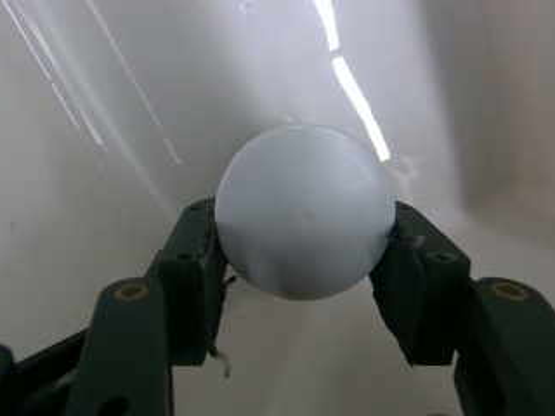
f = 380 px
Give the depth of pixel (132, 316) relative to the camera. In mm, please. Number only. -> 62
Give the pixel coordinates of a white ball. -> (304, 212)
